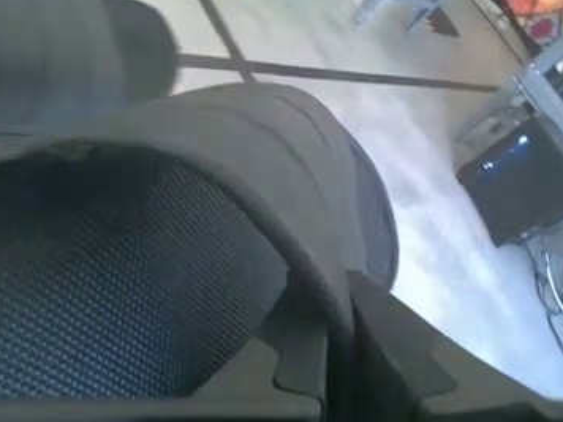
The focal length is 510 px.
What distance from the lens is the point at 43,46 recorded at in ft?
0.653

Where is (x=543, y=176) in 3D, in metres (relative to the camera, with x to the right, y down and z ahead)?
(1.179, -0.157, 2.314)

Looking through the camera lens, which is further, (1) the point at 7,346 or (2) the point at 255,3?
(2) the point at 255,3

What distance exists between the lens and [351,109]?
7.844 ft

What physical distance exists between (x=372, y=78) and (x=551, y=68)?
2.902 ft

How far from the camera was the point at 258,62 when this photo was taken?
2.163 meters

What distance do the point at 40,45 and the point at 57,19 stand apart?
13 mm

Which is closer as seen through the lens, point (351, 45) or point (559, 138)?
point (559, 138)

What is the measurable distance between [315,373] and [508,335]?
2353 millimetres

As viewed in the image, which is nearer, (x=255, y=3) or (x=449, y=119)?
(x=255, y=3)

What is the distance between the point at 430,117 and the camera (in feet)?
9.280

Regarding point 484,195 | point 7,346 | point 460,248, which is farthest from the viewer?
point 484,195

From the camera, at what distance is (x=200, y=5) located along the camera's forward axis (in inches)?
84.62

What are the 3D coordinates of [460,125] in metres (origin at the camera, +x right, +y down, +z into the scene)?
(1.041, -0.496, 2.982)

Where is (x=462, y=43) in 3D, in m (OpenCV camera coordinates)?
(1.335, -1.237, 3.783)

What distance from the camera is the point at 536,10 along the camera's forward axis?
4.462 m

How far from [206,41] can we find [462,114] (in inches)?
68.81

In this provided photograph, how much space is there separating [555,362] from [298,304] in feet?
8.415

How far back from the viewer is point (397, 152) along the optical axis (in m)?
2.424

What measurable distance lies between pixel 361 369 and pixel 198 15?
87.46 inches

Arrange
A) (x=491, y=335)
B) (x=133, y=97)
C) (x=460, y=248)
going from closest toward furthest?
(x=133, y=97)
(x=491, y=335)
(x=460, y=248)

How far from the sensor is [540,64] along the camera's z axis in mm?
2543

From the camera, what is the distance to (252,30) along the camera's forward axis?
7.430ft
